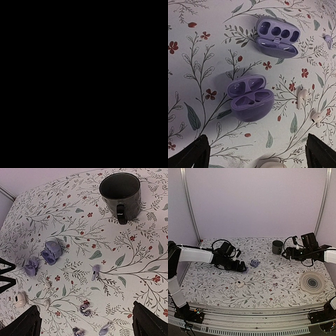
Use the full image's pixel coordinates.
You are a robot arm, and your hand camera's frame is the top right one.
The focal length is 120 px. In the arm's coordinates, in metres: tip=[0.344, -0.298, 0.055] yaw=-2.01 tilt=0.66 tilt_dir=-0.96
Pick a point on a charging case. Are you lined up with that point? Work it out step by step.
Charging case: at (250, 98)
Going straight down, the gripper lands at: (242, 128)
Offset right in the image ≈ 0.003 m
Offset up in the image ≈ 0.038 m
Image right, in the arm's axes = (cos(yaw), sin(yaw)) = (cos(-2.01), sin(-2.01)) = (-0.425, -0.905)
Image up, in the arm's axes = (-sin(yaw), cos(yaw)) = (0.905, -0.425)
Move = offset right · image right + offset up · image up = 0.003 · (-0.425, -0.905) + 0.038 · (0.905, -0.425) = (0.033, -0.019) m
New position = tip + move = (0.344, -0.298) + (0.033, -0.019) = (0.377, -0.317) m
Length of the move = √(0.033² + (-0.019)²) = 0.038 m
Lined up (within 0.02 m)? 0.038 ≥ 0.02, so no
